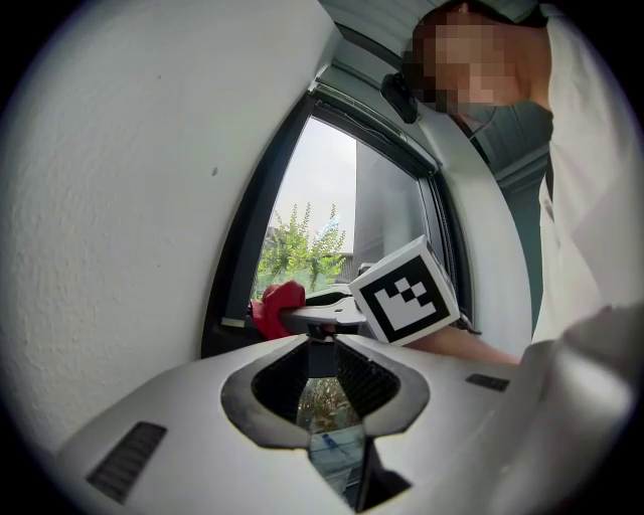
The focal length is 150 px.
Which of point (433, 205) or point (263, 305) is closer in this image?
point (263, 305)

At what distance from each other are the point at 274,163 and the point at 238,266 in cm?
21.0

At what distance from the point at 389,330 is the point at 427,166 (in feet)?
2.858

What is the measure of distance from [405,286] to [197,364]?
0.422ft

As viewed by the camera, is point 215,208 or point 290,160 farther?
point 290,160

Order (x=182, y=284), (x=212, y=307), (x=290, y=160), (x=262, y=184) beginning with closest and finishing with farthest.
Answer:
1. (x=182, y=284)
2. (x=212, y=307)
3. (x=262, y=184)
4. (x=290, y=160)

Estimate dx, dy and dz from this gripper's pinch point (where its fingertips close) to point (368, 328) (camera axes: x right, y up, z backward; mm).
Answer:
(31, -2, -3)

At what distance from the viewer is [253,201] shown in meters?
0.227

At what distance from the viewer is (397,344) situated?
3.97 inches

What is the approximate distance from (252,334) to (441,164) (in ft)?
3.463

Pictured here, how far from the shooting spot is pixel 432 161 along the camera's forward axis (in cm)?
59.7

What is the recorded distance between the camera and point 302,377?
89 mm

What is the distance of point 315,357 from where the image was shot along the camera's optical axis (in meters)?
0.226

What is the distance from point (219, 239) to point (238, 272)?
0.064 meters

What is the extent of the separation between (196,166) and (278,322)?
18.8cm

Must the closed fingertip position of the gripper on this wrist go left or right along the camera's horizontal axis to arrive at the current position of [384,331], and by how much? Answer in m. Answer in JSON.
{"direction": "right", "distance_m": 0.041}

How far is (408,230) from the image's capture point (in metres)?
0.664

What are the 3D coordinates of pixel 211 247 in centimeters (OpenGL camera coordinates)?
(-11.0, 1.2, -13.5)

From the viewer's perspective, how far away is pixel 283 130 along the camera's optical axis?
0.913 feet

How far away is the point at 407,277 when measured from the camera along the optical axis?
0.097 metres

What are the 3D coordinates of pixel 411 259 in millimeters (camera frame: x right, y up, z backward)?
(62, 1, -95)

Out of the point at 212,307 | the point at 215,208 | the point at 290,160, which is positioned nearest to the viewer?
the point at 215,208

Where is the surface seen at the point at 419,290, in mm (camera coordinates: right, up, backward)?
(69, -21, -94)

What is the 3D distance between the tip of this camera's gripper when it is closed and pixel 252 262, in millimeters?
159

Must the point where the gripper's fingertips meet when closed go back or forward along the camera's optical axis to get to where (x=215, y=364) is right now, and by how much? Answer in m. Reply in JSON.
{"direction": "back", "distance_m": 0.057}

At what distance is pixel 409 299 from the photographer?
0.318 ft

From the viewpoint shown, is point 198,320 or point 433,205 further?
point 433,205
